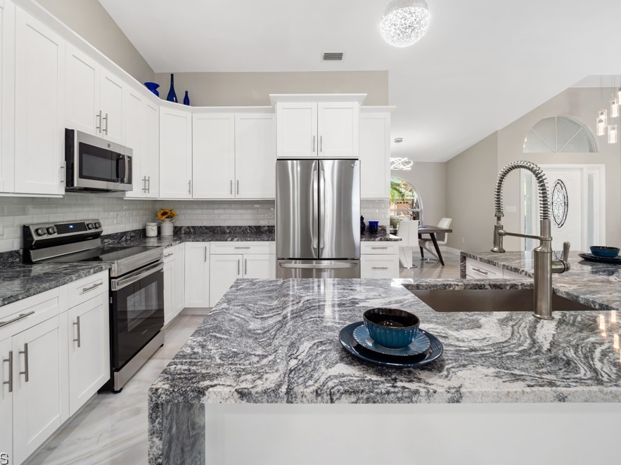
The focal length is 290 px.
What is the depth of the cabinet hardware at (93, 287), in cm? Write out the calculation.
Opposite edges: (82, 291), (102, 282)
Physical size: about 14.0 cm
Size in the image = sqrt((102 - 82)^2 + (291 - 282)^2) = 22 px
Distance = focal length * physical size / size in the image = 290 * 14.0 / 22 = 184.5 cm
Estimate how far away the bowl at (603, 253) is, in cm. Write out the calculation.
Opposite edges: (590, 251), (619, 253)
Physical size: about 21.9 cm
Size in the image = sqrt((619 - 590)^2 + (253 - 251)^2) = 29 px
Distance = focal length * physical size / size in the image = 290 * 21.9 / 29 = 219.0 cm
